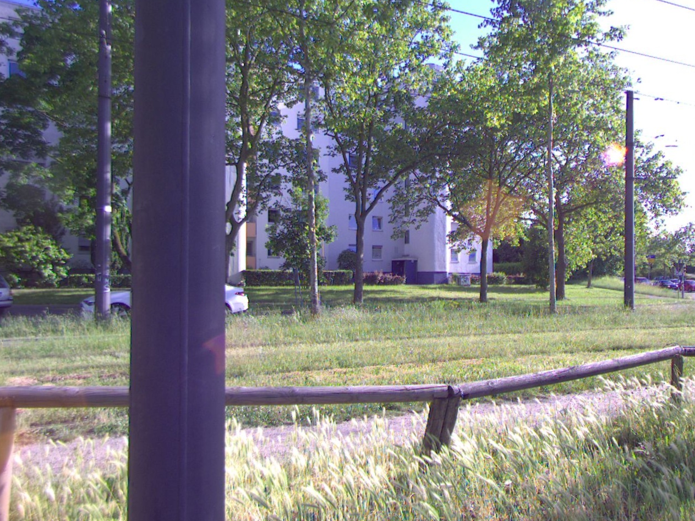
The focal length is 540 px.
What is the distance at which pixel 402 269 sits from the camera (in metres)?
51.9

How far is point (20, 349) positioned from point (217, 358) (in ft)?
12.4

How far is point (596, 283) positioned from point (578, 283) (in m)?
2.03

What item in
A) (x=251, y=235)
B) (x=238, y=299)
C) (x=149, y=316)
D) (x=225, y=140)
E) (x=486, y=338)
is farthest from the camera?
(x=251, y=235)

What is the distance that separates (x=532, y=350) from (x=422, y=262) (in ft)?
139

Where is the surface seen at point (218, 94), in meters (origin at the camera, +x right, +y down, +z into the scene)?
(-0.45, -0.56, 1.97)

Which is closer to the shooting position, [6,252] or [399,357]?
[399,357]

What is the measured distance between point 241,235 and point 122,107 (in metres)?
40.8

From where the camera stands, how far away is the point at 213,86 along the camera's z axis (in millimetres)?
2004

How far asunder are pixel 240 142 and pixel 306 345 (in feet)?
45.0

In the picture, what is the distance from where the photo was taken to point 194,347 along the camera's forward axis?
985cm

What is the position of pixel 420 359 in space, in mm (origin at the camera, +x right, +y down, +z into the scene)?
(1140, 1483, 8333)

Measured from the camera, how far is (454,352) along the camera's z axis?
9.07 meters

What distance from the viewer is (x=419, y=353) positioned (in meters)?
8.82

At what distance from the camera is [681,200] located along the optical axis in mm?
30661

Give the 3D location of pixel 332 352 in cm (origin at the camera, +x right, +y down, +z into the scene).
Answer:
(-23, 143, 875)

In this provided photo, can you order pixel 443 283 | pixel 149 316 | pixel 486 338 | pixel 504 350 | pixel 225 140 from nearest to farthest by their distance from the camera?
pixel 504 350
pixel 486 338
pixel 149 316
pixel 225 140
pixel 443 283

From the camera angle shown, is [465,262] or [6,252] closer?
[6,252]

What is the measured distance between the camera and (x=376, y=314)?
15605 millimetres

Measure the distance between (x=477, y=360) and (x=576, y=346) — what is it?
9.35 ft

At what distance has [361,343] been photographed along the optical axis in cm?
1068

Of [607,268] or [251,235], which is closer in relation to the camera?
[251,235]

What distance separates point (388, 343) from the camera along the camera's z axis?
9.29 m
